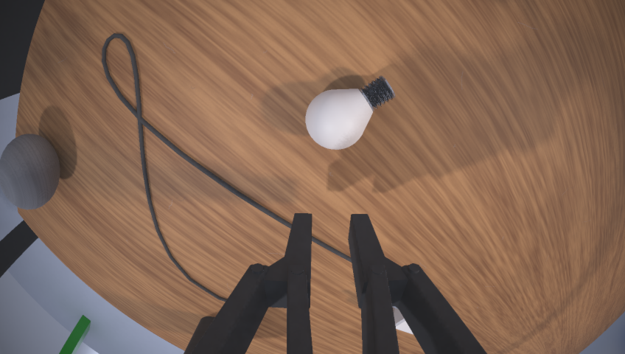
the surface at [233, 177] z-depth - 16.2 centimetres.
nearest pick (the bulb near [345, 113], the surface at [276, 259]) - The bulb near [345, 113].
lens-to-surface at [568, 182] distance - 15.5 centimetres.
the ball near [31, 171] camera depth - 11.5 centimetres.
